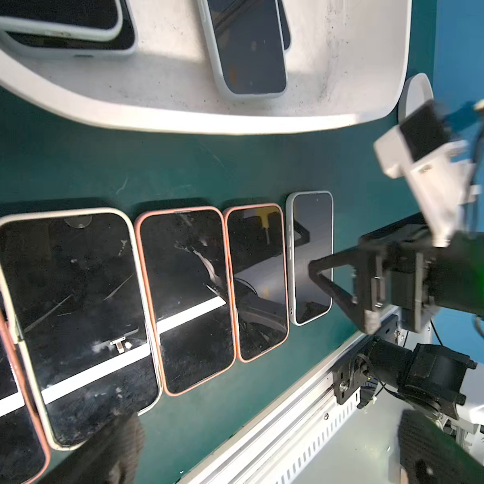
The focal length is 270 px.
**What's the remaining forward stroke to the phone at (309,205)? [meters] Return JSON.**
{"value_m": 0.250}

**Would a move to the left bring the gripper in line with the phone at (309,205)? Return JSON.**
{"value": false}

